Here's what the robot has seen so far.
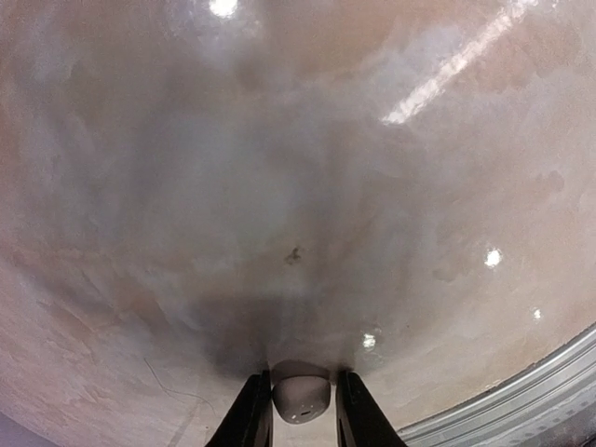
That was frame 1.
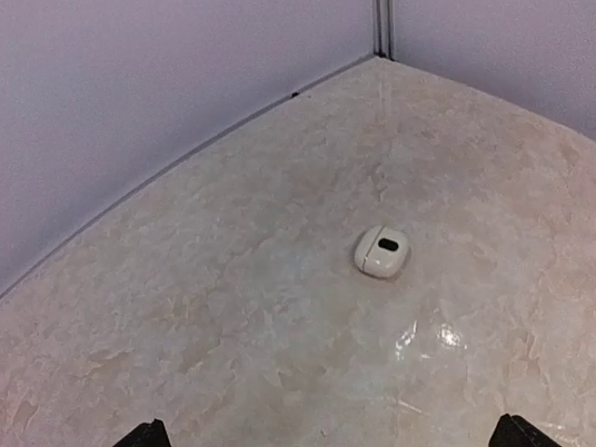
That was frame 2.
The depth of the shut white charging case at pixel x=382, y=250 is 0.357 m.
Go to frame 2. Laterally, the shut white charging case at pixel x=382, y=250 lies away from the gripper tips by 0.052 m right.
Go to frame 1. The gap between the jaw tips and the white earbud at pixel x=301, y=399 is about 0.006 m.
